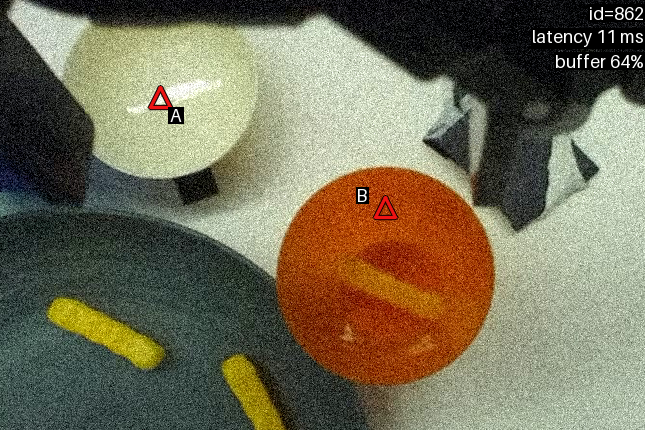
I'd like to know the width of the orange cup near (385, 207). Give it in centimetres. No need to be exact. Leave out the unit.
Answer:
8
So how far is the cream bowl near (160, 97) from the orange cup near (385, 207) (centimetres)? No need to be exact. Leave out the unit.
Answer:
14
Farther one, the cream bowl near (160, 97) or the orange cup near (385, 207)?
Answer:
cream bowl
